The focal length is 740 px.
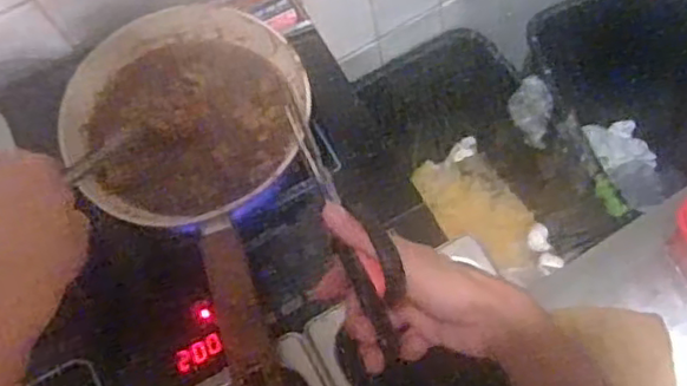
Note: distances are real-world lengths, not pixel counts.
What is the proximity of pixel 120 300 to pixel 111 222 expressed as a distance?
63mm

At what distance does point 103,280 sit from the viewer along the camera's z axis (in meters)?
0.63

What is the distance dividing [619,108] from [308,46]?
74.8 centimetres

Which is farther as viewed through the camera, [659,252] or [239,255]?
[659,252]

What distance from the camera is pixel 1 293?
621mm

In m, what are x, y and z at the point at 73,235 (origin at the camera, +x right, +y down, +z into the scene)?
(-0.211, 0.034, 0.632)

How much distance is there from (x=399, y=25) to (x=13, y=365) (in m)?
0.61

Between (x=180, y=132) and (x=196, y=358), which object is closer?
(x=196, y=358)

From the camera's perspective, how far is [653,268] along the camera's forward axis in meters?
0.66

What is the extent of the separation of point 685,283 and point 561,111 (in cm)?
36.8

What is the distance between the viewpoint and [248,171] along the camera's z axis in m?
0.67

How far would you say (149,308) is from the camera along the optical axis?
63.0cm

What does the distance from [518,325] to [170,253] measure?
306 millimetres

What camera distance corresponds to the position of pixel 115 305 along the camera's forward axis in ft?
2.06

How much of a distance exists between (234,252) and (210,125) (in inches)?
5.35

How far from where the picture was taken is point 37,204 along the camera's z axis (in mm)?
631

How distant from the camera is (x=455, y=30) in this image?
1.04m

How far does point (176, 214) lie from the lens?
0.65 meters

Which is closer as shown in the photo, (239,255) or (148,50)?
(239,255)

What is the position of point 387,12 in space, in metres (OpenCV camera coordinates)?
(0.059, -0.231, 0.951)

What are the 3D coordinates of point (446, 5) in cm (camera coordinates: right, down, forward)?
(14.3, -25.7, 100.6)
